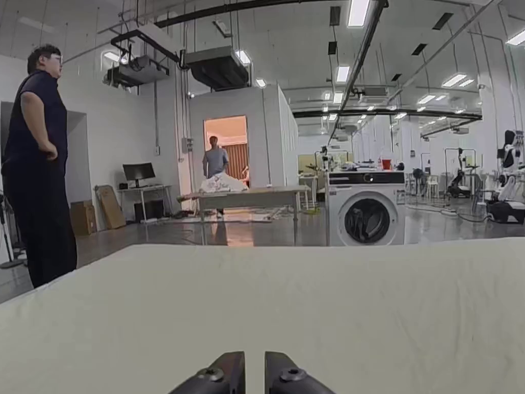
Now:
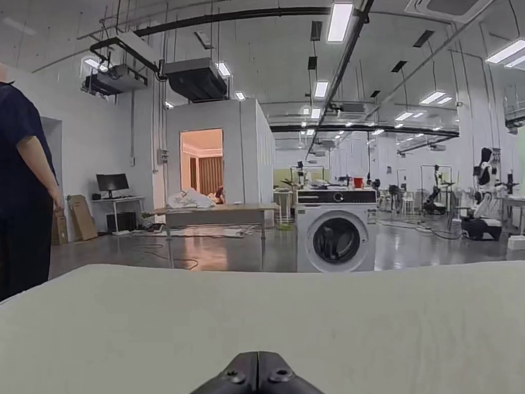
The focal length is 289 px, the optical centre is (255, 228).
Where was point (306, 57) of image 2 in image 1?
[326, 42]
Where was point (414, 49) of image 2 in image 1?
[433, 32]
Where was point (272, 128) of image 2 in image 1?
[294, 114]
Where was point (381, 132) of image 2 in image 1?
[403, 116]
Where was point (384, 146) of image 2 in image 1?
[406, 129]
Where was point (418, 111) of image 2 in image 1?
[440, 94]
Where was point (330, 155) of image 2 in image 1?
[353, 140]
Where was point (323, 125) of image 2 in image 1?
[346, 109]
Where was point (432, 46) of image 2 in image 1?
[452, 28]
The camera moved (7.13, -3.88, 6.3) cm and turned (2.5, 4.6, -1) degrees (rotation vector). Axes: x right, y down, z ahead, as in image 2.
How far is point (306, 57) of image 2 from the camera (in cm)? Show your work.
Same point in image 1: (326, 42)
Lens distortion: too large to triangulate
Depth: about 801.9 cm
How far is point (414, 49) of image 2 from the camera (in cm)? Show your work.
Same point in image 1: (433, 32)
Lens distortion: too large to triangulate
Depth: about 682.3 cm
